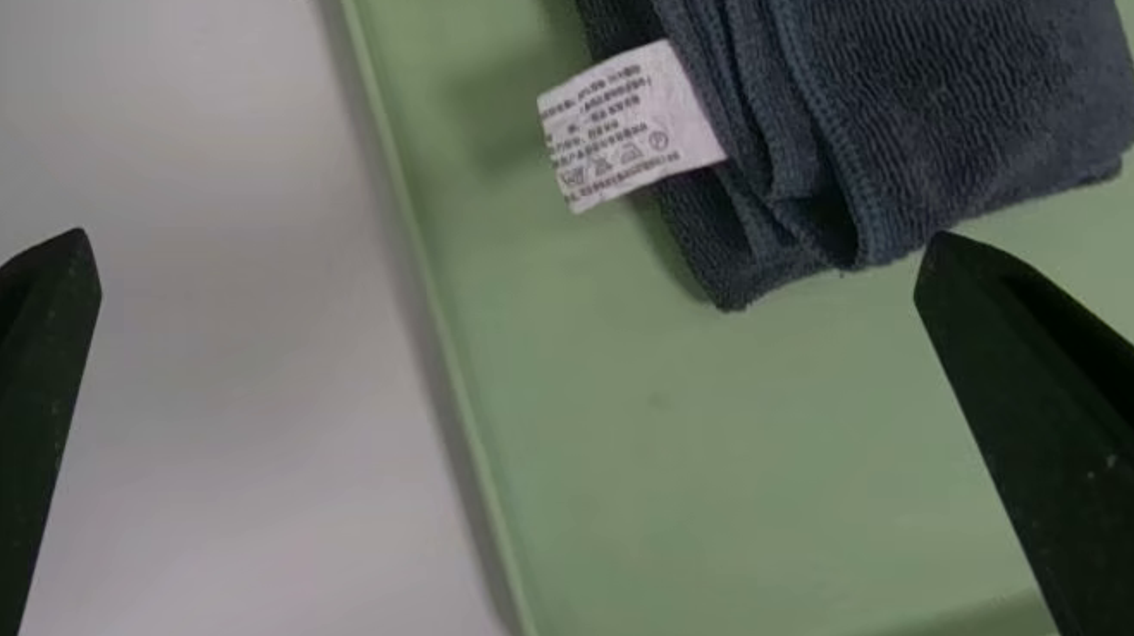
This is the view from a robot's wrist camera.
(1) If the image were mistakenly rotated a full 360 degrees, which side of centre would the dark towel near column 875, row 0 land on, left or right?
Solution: Right
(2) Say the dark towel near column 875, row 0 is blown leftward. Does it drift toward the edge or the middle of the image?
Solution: The middle
